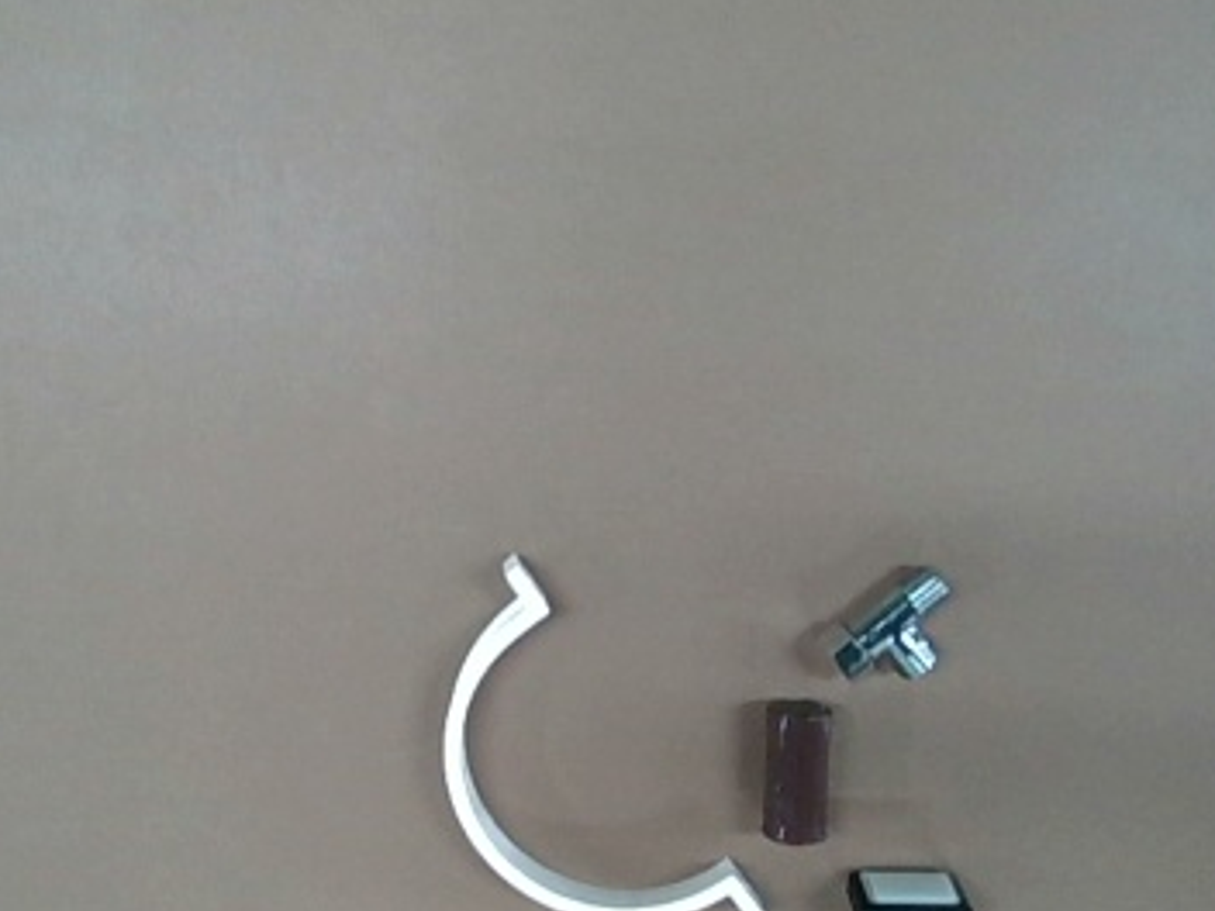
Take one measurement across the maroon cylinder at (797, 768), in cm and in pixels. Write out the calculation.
Physical size ≈ 6.4 cm
Edges: (797, 702), (797, 843)
Size in the image = 843 − 702 = 141 px
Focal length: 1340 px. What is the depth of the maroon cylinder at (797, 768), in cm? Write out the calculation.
Depth = focal length × physical size / size in the image = 1340 × 6.4 / 141 = 60.8 cm
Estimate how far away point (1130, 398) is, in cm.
58.1
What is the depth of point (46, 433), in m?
0.61
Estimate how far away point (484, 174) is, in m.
0.58
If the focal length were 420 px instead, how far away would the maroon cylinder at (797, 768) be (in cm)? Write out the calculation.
Depth = focal length × physical size / size in the image = 420 × 6.4 / 141 = 19.1 cm
